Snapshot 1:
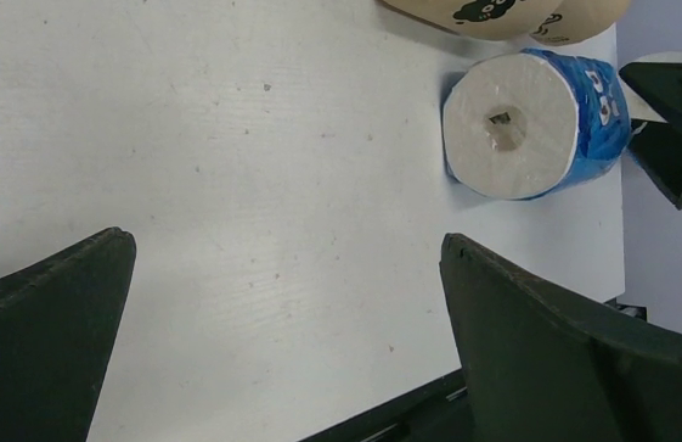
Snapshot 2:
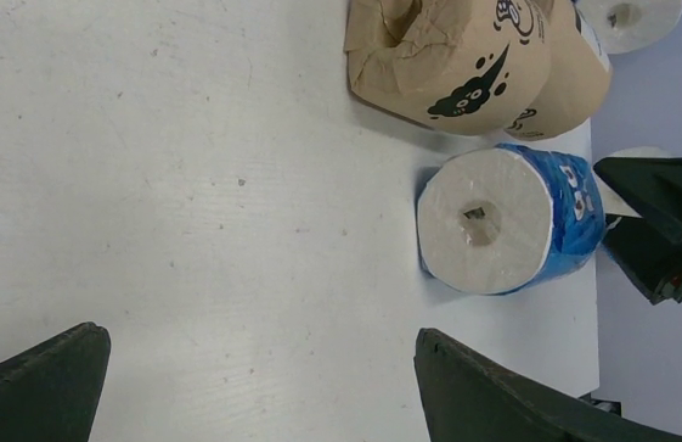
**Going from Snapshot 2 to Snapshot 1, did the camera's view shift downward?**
Yes

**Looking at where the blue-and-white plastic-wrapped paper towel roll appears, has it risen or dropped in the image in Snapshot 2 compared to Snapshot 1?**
Dropped

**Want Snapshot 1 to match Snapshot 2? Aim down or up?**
Up

